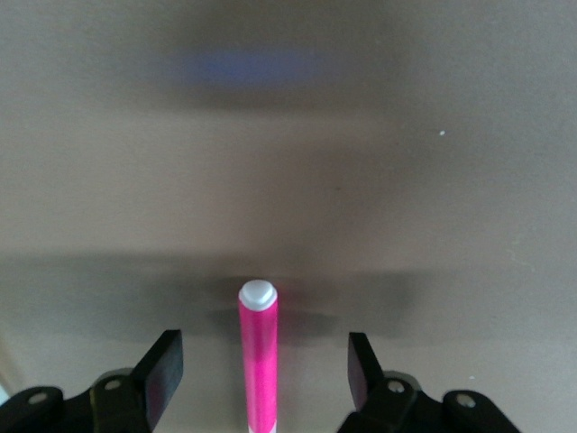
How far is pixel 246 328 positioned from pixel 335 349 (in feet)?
0.163

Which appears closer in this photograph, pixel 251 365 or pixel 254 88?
pixel 254 88

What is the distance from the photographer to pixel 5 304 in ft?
0.517

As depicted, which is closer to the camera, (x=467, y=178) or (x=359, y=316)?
(x=467, y=178)

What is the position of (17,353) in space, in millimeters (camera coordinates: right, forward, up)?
(-138, 174, -68)

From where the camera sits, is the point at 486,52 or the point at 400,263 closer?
the point at 486,52

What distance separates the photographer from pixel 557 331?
0.528 ft

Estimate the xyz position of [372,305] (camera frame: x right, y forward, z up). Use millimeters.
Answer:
(36, 154, -39)

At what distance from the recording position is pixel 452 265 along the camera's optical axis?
143 millimetres

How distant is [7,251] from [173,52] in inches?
4.34

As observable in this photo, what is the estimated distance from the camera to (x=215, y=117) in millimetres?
115

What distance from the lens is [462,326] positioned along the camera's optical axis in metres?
0.160

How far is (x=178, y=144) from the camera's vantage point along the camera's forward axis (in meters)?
0.119

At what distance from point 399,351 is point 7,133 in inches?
7.25

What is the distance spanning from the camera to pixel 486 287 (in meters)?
0.148

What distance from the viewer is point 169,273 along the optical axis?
0.147 meters

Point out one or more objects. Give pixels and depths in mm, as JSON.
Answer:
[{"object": "magenta pen", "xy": [259, 362], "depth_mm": 155}]
